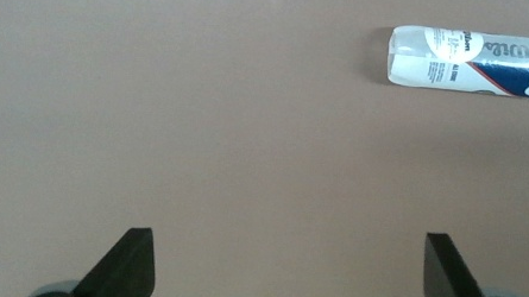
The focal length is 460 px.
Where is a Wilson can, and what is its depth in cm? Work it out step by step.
Pixel: (461, 61)
Opposite edges: (479, 92), (485, 34)
Size in the image = √((485 − 479)² + (92 − 34)²) = 58 px
Real size ≈ 6.9 cm
Depth = focal length × real size / size in the image = 460 × 6.9 / 58 = 54.7 cm
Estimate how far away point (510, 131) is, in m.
0.624
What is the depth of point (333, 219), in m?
0.656
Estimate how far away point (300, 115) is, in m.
0.632
